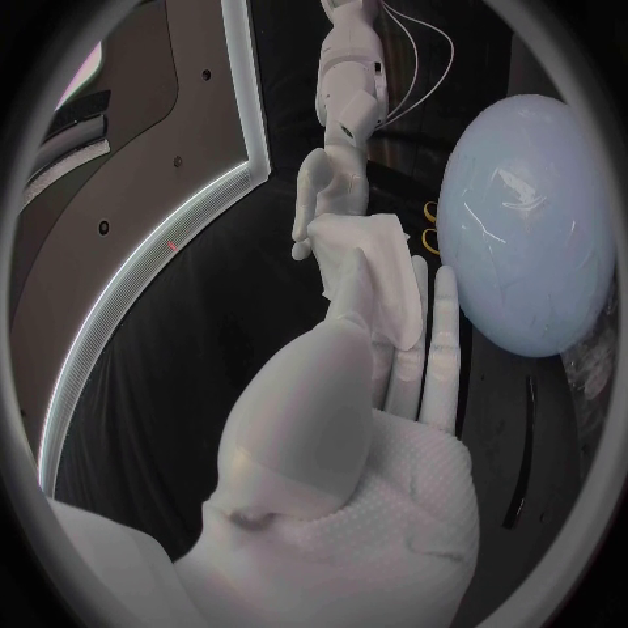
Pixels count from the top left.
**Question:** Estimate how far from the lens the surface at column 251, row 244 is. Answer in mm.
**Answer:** 1002 millimeters or so.

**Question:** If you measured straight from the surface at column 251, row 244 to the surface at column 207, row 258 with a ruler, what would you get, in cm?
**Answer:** 31.0 centimeters or so.

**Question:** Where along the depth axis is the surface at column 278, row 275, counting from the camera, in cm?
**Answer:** Depth: 86.2 centimeters.

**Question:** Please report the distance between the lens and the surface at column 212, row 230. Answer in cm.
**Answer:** About 113.4 centimeters.

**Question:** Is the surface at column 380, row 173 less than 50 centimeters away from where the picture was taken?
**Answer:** No

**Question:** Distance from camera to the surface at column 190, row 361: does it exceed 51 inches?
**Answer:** No

